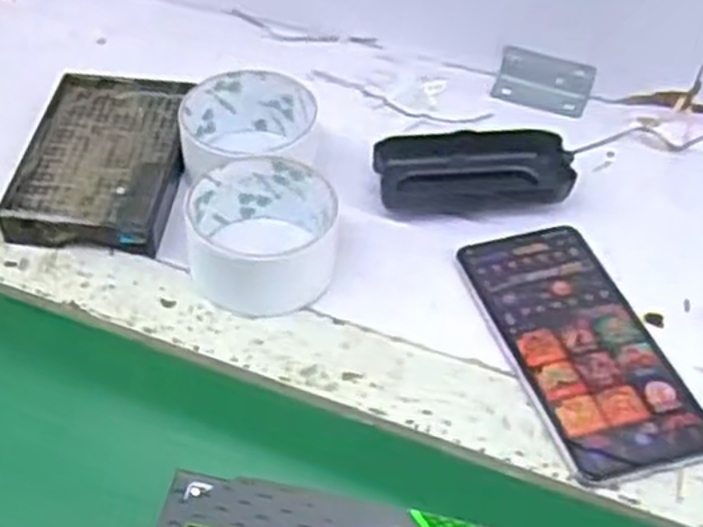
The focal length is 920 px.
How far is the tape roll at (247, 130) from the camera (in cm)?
55.9
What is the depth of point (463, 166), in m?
0.53
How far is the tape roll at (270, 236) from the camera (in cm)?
50.7
